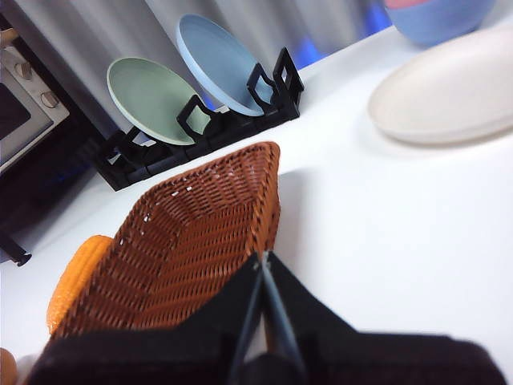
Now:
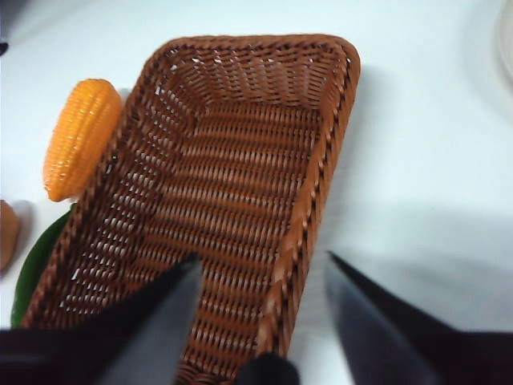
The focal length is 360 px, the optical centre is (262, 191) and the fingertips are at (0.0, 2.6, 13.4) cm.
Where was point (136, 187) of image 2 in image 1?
[126, 288]
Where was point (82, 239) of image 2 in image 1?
[74, 331]
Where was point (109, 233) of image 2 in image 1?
[100, 327]
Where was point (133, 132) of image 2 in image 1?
[124, 246]
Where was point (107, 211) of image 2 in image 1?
[99, 307]
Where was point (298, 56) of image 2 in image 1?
[241, 162]
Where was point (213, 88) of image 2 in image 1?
[189, 212]
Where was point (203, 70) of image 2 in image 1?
[180, 199]
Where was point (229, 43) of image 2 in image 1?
[194, 170]
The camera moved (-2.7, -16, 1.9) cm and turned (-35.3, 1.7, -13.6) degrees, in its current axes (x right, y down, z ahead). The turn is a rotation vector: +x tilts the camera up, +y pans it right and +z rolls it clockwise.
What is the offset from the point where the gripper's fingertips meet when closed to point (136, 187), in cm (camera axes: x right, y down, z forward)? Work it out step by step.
Same point in image 1: (126, 288)
Lens distortion: small
Corrected for the turn = (126, 288) rotated by (35.3, -1.7, 13.6) degrees = (113, 20)
Parallax in y = 20 - 187 = -167 px
Pixels from centre = 20 - 191 = -171 px
Depth = (focal length × move down - pixels from centre × move ahead) / parallax = (360 × (-16) - (-171) × 1.9) / (-167) = (-5760 - (-324.9)) / (-167) = -5435.1 / (-167) = 32.5 cm
Right of the camera = (x - centre x) × depth / focal length = (136 - 262) × 32.5 / 360 = -11.4 cm
Down from the camera = (y - centre y) × depth / focal length = (187 - 191) × 32.5 / 360 = -0.4 cm
From the fingertips = (right, down, depth) - fingertips = (-11.4, -0.4, 32.5) - (0.0, 2.6, 13.4) = (-11.4, -3.0, 19.1) cm
Would the fingertips close on that exact spot? no
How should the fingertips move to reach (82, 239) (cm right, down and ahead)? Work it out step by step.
Same point in image 1: (74, 331)
Lens distortion: small
Corrected for the turn = (74, 331) rotated by (35.3, -1.7, 13.6) degrees = (60, 53)
Parallax in y = 53 - 239 = -186 px
Pixels from centre = 53 - 191 = -138 px
Depth = (focal length × move down - pixels from centre × move ahead) / parallax = (360 × (-16) - (-138) × 1.9) / (-186) = (-5760 - (-262.2)) / (-186) = -5497.8 / (-186) = 29.6 cm
Right of the camera = (x - centre x) × depth / focal length = (82 - 262) × 29.6 / 360 = -14.8 cm
Down from the camera = (y - centre y) × depth / focal length = (239 - 191) × 29.6 / 360 = 3.9 cm
From the fingertips = (right, down, depth) - fingertips = (-14.8, 3.9, 29.6) - (0.0, 2.6, 13.4) = (-14.8, 1.3, 16.2) cm
Would the fingertips close on that exact spot? no
